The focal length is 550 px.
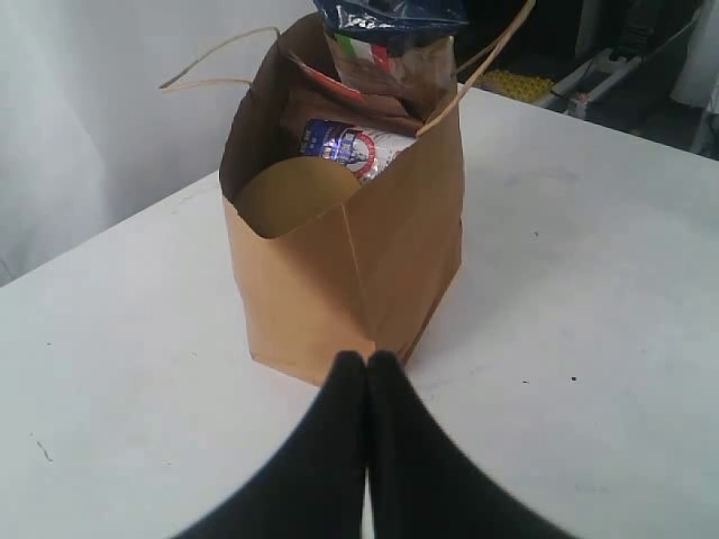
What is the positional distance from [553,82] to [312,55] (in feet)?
7.846

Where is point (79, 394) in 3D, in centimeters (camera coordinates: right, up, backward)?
(-26.7, -14.4, -53.1)

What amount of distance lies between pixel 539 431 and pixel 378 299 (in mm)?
192

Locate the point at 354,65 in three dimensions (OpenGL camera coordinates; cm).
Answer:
(-0.3, 11.5, -35.9)

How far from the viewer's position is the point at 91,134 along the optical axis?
28.21 inches

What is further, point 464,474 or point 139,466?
point 139,466

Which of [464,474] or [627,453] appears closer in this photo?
[464,474]

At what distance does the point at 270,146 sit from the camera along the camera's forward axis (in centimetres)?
44.6

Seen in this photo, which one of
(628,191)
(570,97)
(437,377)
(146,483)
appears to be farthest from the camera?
(570,97)

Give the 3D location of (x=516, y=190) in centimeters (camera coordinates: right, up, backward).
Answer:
(20.3, 6.8, -71.5)

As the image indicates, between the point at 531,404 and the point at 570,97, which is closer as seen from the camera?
the point at 531,404

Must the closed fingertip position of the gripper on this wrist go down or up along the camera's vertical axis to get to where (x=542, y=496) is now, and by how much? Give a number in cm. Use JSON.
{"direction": "down", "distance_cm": 15.9}

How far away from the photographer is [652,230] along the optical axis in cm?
63.4

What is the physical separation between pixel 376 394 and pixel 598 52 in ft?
10.253

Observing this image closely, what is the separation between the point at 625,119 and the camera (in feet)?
7.628

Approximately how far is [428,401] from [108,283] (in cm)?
40.0

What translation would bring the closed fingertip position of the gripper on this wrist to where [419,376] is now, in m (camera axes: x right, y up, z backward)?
(0.054, -0.092, -0.392)

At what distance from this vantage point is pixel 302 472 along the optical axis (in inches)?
2.88

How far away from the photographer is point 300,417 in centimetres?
49.0

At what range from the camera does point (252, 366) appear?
53.7 centimetres

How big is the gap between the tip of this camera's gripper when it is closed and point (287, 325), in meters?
0.293

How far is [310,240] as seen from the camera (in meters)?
0.310

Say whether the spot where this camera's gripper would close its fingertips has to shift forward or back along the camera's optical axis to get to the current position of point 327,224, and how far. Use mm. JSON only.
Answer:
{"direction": "forward", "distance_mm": 187}

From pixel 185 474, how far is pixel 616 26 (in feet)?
10.019

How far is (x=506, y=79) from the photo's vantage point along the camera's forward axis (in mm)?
2648

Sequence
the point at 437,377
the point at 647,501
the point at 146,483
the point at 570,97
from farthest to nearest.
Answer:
the point at 570,97, the point at 437,377, the point at 146,483, the point at 647,501

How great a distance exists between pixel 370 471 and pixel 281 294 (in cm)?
27.0
